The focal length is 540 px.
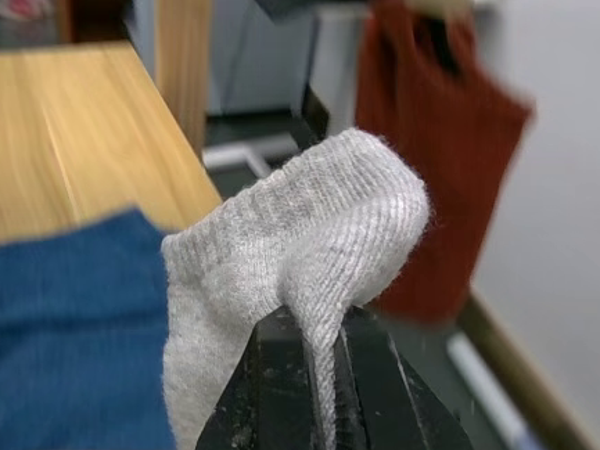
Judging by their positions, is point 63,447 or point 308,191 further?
point 63,447

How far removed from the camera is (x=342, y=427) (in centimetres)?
7.0

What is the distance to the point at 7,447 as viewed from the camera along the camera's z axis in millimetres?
247

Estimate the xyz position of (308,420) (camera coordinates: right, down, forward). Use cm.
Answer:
(0.1, 2.3, 6.4)

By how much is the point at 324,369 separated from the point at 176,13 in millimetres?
504

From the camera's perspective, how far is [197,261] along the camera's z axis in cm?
12.1

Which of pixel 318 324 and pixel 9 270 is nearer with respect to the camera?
pixel 318 324

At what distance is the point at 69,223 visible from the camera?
390mm

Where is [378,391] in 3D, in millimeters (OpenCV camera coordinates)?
(10, 21, 68)

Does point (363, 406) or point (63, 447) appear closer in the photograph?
point (363, 406)

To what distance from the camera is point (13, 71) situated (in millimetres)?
522

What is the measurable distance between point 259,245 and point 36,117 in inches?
17.44

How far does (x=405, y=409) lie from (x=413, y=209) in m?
0.037

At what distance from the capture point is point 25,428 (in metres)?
0.256

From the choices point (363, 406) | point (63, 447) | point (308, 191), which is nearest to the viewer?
point (363, 406)

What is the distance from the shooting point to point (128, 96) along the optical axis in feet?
1.740

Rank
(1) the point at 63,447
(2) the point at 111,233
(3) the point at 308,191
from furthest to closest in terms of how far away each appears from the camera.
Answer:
(2) the point at 111,233 > (1) the point at 63,447 > (3) the point at 308,191

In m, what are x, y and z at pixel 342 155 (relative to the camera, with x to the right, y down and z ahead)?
(0.008, -0.013, 0.106)

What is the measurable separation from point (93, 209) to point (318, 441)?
38.0cm

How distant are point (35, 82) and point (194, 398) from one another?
19.43 inches

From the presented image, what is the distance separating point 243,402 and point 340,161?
0.053m

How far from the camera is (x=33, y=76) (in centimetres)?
52.4

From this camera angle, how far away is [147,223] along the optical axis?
387 mm
